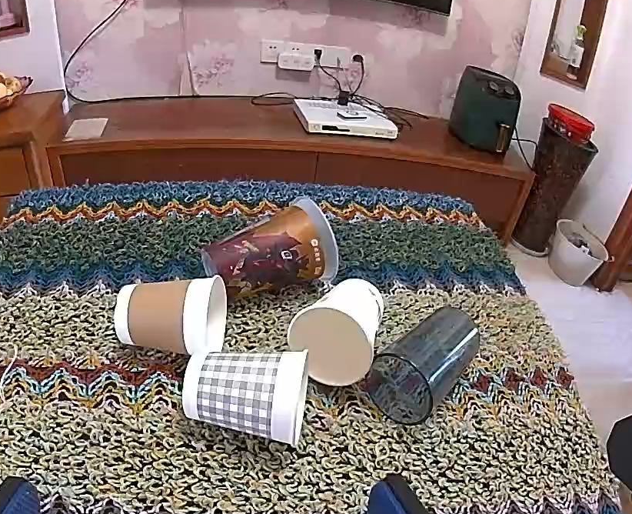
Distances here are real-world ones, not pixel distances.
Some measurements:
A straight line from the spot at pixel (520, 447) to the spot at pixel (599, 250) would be 1.861 m long.
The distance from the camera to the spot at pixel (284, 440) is 0.323 m.
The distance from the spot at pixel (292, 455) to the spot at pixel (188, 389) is 0.098 m.
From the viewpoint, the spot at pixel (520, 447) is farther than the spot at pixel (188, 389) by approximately 0.067 m.
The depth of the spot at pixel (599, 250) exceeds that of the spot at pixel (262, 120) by 0.247 m.
